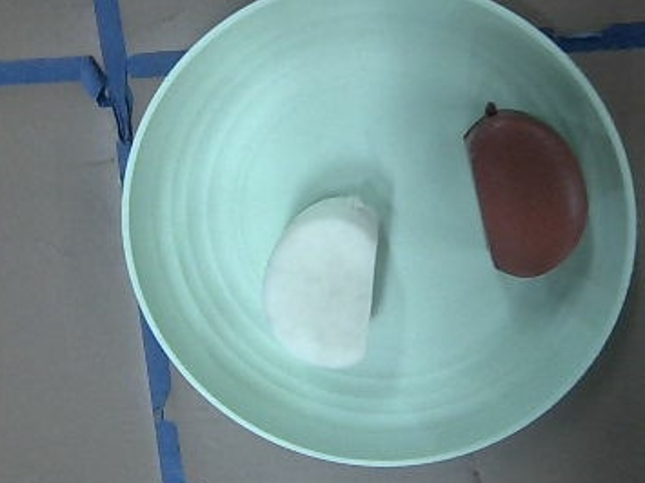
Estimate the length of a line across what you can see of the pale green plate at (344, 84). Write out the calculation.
True span ≈ 19.8 cm
Edge pixels: (124, 219), (635, 219)
Apparent span = 635 - 124 = 511 px
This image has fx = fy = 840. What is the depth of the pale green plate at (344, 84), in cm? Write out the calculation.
Depth = focal length · true span / apparent span = 840 · 19.8 / 511 = 32.5 cm
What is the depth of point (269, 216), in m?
0.35
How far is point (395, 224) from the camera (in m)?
0.35
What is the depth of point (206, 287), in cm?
35.6
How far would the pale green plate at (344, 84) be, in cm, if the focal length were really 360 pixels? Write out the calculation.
Depth = focal length · true span / apparent span = 360 · 19.8 / 511 = 13.9 cm
